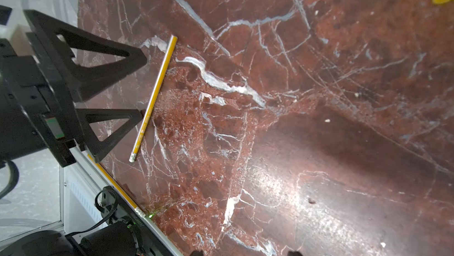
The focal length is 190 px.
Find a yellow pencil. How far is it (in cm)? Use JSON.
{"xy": [172, 41], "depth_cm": 21.7}
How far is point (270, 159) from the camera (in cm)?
18.0
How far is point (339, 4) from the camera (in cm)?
13.5
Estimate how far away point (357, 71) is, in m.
0.135
